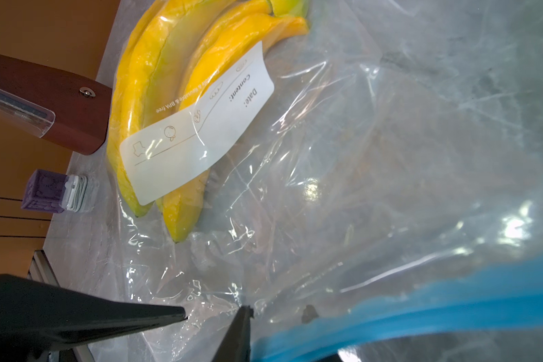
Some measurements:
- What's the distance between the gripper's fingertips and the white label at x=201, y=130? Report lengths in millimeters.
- 121mm
